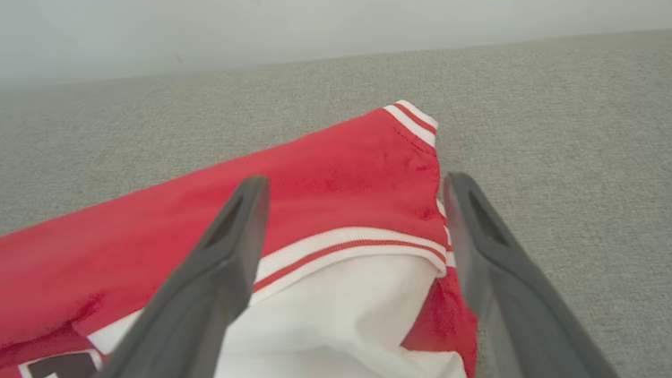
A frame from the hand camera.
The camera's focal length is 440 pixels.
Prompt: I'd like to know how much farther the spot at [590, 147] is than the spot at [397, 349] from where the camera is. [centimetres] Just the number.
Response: 8.9

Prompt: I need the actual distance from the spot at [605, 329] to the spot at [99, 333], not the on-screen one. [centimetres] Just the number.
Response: 21.1

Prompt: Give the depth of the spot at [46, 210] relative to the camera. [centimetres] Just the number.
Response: 28.6

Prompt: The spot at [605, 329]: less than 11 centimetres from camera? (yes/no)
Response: no

